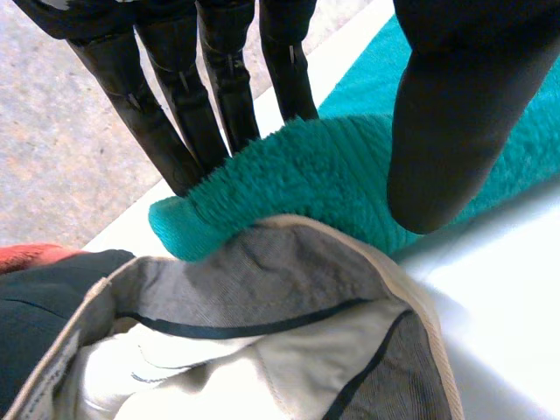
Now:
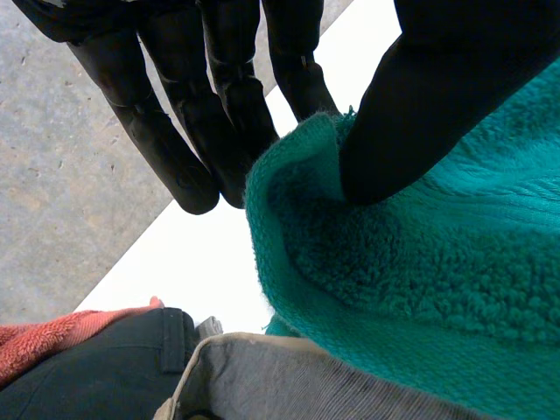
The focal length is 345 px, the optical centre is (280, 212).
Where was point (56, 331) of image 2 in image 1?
[26, 251]
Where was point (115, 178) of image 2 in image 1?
[102, 162]
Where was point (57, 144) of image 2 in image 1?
[55, 125]
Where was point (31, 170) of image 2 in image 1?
[29, 144]
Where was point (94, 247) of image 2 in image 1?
[76, 221]
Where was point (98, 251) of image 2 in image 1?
[78, 225]
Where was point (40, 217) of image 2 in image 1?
[30, 187]
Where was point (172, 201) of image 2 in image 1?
[151, 189]
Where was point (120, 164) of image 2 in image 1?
[109, 149]
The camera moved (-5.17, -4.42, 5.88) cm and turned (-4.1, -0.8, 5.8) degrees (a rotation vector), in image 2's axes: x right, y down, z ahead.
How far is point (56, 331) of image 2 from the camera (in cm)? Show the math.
In image 1: (26, 251)
Lens distortion: small
With the camera's turn undone = (26, 251) rotated by (4.1, 0.8, -5.8) degrees = (39, 251)
Disparity in y = 251 - 331 = -80 px
Pixels from centre = 251 - 212 = 39 px
Depth = (focal length * move down - pixels from centre * move ahead) / disparity = (345 * (-4.42) - 39 * 5.88) / (-80) = (-1524.9 - 229.32) / (-80) = -1754.22 / (-80) = 21.9 cm
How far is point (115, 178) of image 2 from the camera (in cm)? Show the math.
In image 1: (102, 162)
Lens distortion: small
With the camera's turn undone = (102, 162) rotated by (4.1, 0.8, -5.8) degrees = (101, 155)
Disparity in y = 155 - 178 = -23 px
Pixels from centre = 155 - 212 = -57 px
Depth = (focal length * move down - pixels from centre * move ahead) / disparity = (345 * (-4.42) - (-57) * 5.88) / (-23) = (-1524.9 - (-335.16)) / (-23) = -1189.74 / (-23) = 51.7 cm
